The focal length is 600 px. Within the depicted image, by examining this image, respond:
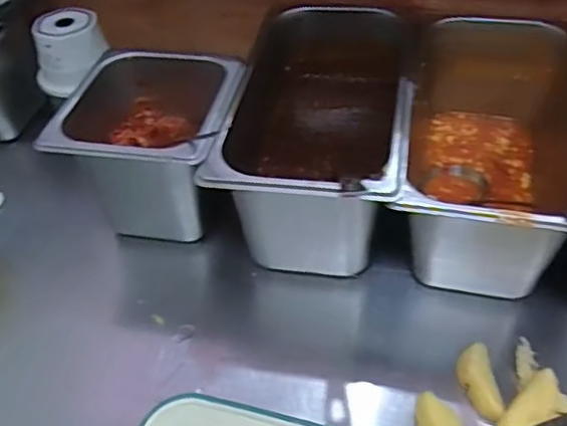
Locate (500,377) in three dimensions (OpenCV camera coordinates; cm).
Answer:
(21.5, 16.3, 59.0)

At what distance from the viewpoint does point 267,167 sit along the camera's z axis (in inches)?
24.93

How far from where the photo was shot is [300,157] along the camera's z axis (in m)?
0.650

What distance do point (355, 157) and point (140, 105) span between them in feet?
0.834

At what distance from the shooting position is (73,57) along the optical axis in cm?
69.4

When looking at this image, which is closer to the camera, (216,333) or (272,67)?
(216,333)

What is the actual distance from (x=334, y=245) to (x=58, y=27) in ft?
1.410

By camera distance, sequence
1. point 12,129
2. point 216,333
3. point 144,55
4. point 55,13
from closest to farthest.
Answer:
point 216,333
point 144,55
point 55,13
point 12,129

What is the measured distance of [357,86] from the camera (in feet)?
2.401

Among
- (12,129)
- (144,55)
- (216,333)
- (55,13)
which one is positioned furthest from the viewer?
(12,129)

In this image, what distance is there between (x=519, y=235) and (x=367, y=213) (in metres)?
0.132

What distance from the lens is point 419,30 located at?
64.1cm

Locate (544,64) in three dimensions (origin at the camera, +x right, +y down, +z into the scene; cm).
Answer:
(28.3, -16.1, 64.6)

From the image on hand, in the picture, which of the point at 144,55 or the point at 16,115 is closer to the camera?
the point at 144,55

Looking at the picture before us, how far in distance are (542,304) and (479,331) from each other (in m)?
0.066

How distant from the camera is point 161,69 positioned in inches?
25.76

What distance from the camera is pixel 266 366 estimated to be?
536 mm

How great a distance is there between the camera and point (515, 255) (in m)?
0.530

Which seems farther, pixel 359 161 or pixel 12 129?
pixel 12 129

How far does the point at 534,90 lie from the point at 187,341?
459 millimetres

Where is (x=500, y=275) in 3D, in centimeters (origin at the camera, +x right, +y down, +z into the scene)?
(20.2, 5.8, 55.6)

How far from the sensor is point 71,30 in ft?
2.309

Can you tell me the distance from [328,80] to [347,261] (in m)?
0.265
